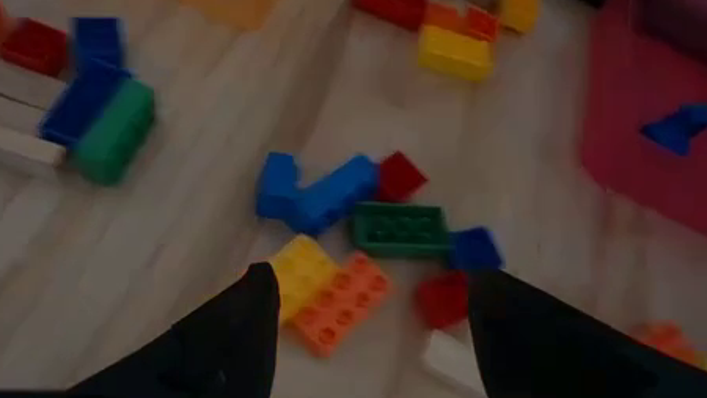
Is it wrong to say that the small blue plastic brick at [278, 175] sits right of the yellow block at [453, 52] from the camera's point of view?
yes

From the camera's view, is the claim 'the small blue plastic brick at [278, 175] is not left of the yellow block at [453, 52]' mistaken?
yes

